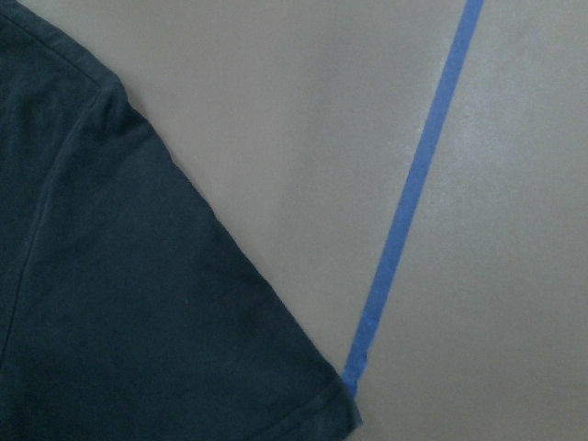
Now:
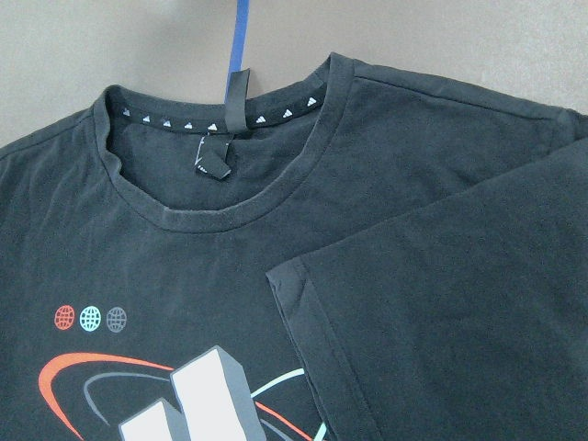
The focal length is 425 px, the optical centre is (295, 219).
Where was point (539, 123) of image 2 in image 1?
[117, 98]
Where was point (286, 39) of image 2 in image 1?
out of view
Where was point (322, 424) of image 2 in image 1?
out of view
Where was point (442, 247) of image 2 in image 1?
out of view
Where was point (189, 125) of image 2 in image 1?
out of view
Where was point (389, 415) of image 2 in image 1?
out of view
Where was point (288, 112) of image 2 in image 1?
out of view
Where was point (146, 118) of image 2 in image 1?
out of view
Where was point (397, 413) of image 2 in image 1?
out of view
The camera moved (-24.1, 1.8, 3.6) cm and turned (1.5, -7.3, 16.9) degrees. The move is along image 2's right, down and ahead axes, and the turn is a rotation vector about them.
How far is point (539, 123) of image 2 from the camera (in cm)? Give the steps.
In image 1: (117, 98)
Lens distortion: small
Corrected for the turn = (117, 98) rotated by (-1.5, 7.3, -16.9) degrees = (154, 161)
Parallax in x = 154 - 539 = -385 px
Pixels from centre = 154 - 295 = -141 px
Depth = (focal length · move right - pixels from centre · move ahead) / parallax = (425 · (-24.1) - (-141) · 3.6) / (-385) = (-10242.5 - (-507.6)) / (-385) = -9734.9 / (-385) = 25.3 cm
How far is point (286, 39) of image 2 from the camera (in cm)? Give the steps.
In image 1: out of view, so can't triangulate
Depth by eye ≈ 31.9 cm
